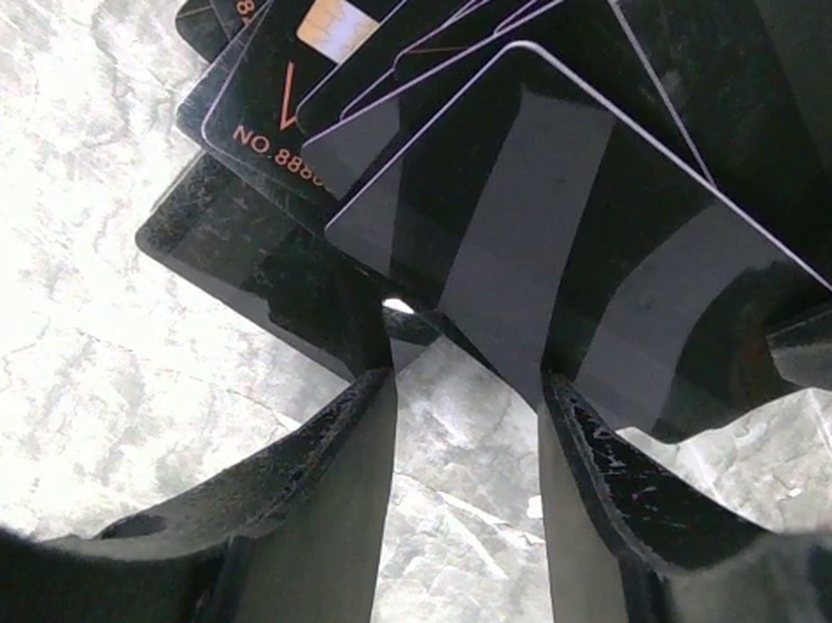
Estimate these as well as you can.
How far laterally do the gripper fingers have to travel to be aligned with the black credit card at pixel (542, 223)? (Unit: inches)
=> Right 0.5 in.
